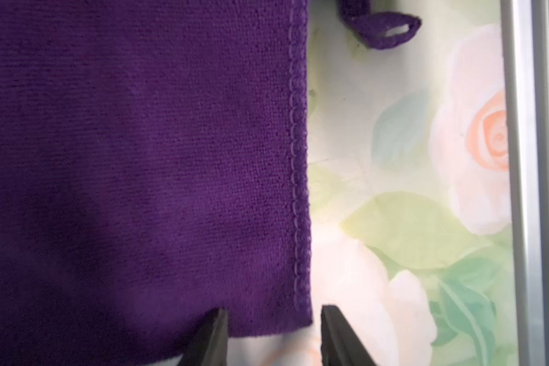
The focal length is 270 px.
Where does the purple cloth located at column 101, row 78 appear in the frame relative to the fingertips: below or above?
Above.

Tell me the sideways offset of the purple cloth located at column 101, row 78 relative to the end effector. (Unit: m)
Left: 0.05m.

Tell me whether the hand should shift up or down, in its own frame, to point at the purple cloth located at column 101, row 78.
Up.

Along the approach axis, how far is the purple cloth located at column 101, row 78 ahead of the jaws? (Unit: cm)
~1cm.

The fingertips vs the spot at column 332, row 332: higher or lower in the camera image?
Higher.

